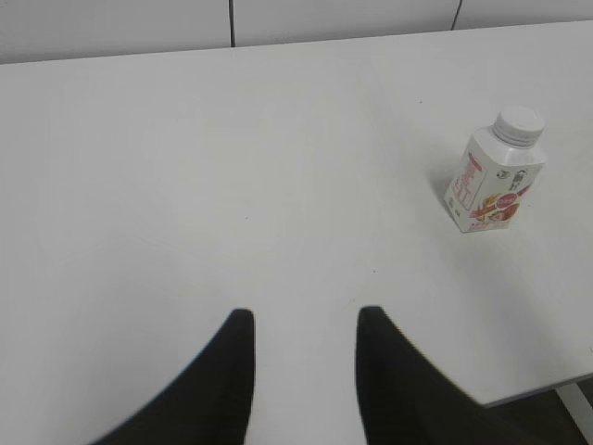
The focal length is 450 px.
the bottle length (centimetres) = 11
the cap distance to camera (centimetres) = 32
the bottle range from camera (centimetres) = 34
